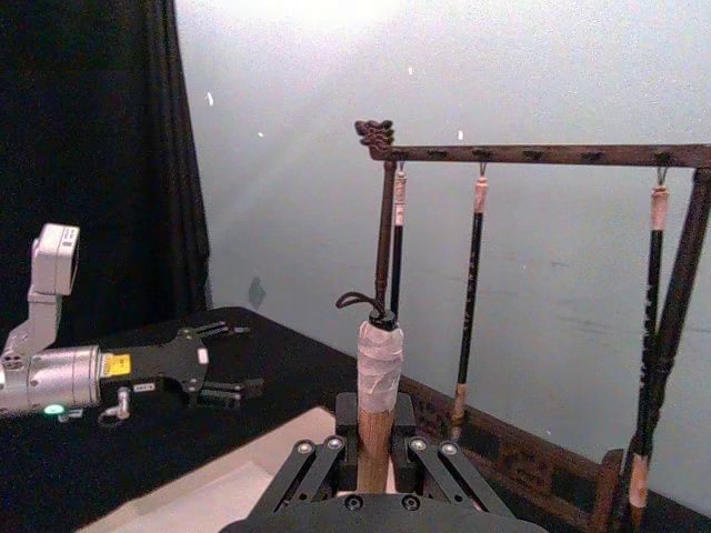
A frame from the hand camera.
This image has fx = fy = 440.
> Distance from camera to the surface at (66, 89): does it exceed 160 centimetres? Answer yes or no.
no
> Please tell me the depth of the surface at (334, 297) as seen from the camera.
~76.0 centimetres
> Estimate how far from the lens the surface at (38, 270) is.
~31.7 centimetres
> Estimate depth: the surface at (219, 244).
~101.2 centimetres
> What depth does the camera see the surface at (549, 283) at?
~49.3 centimetres
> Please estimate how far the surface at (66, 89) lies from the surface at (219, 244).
~42.5 centimetres
